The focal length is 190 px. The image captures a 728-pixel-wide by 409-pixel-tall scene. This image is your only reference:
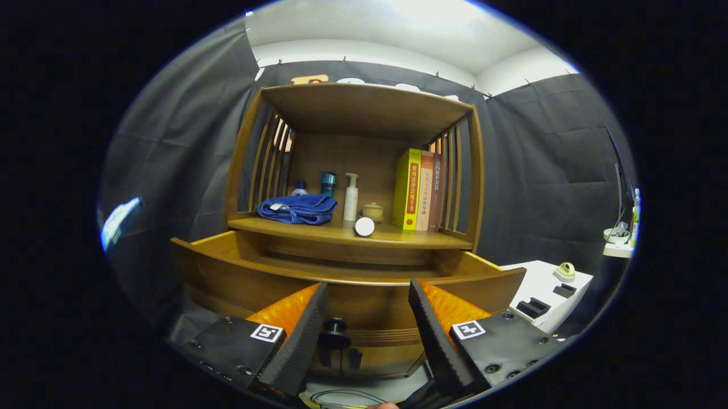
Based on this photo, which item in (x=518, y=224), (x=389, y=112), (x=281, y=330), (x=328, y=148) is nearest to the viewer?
(x=281, y=330)

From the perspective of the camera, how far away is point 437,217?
539 mm

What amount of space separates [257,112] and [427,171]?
51.8cm

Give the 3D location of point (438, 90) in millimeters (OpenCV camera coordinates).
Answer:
(477, -961, 954)

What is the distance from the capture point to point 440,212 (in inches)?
21.21

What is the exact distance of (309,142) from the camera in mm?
689

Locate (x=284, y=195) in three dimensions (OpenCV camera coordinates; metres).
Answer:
(-0.318, -0.069, 0.641)

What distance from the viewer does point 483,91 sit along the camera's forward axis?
1.094 meters

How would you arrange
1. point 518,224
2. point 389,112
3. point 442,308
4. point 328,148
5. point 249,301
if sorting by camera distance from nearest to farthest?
point 442,308, point 249,301, point 389,112, point 328,148, point 518,224

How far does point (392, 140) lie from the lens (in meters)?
0.696

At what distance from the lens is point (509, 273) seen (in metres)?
0.176

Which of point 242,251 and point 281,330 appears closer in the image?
point 281,330

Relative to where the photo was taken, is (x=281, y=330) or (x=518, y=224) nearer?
(x=281, y=330)

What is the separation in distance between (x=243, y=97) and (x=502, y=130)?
6.158 feet

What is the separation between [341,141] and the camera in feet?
2.283

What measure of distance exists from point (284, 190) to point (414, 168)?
471 millimetres

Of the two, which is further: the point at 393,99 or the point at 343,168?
the point at 343,168

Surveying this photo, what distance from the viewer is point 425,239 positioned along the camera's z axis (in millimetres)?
389

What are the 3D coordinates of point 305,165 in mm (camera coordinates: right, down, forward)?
(-257, -215, 693)

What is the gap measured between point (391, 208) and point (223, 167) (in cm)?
99.7

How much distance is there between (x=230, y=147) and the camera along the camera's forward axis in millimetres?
836

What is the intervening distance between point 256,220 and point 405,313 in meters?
0.398

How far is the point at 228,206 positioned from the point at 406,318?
39.2 cm
